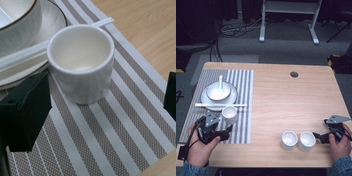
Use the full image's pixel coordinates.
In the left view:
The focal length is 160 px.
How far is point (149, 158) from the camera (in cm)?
16.3
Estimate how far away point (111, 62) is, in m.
0.152
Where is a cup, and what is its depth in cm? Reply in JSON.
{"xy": [80, 61], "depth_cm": 20.0}
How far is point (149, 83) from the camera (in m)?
0.210
